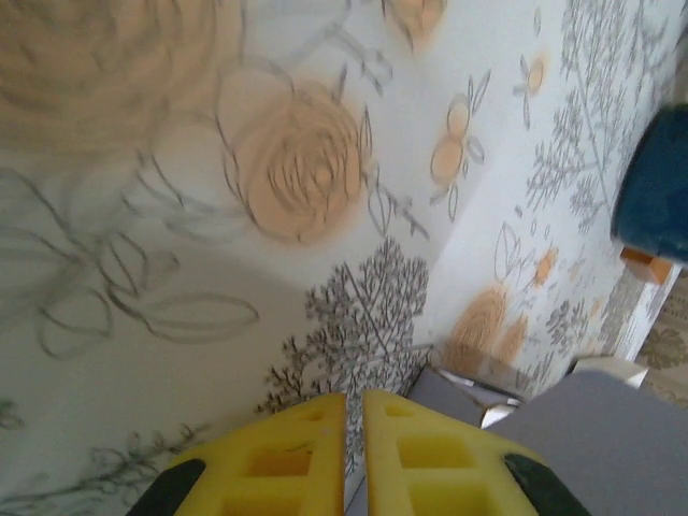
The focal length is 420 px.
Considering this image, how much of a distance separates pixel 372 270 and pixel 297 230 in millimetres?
26

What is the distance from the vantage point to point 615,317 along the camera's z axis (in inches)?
14.21

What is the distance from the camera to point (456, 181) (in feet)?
0.354

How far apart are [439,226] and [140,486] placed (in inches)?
3.37

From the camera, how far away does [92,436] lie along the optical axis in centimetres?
6.3

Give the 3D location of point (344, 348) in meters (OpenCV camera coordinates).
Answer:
(-0.001, 0.021, 0.100)

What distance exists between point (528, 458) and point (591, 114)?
14.2 cm

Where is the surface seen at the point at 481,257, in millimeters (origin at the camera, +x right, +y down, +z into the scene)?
(43, 0, 134)

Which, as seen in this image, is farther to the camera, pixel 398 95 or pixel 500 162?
pixel 500 162

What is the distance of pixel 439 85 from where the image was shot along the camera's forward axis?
3.54 inches

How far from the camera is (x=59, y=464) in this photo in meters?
0.061

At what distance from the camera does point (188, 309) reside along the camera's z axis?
6.7 cm

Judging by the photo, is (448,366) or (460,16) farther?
(448,366)

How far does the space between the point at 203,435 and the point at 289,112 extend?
2.39 inches

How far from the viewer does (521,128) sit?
0.122 meters

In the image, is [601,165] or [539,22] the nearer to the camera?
[539,22]

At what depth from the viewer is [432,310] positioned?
12.3 cm

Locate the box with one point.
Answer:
[602,441]
